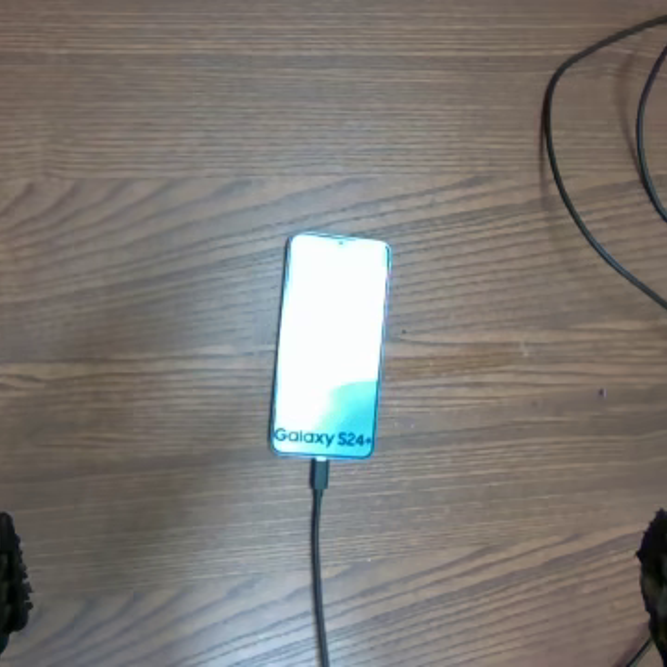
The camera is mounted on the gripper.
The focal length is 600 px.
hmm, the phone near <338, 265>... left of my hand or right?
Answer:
Right
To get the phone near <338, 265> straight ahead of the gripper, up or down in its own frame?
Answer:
Down
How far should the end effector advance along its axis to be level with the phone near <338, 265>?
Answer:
~13.5in
